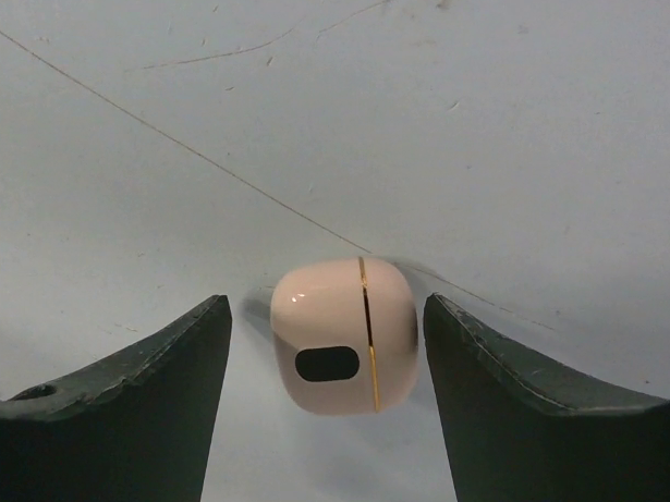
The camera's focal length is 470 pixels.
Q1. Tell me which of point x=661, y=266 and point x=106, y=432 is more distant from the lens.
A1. point x=661, y=266

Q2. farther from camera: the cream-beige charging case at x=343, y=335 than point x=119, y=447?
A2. yes

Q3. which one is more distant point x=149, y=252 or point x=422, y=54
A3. point x=149, y=252

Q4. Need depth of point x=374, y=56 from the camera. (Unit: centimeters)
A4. 12.7 centimetres

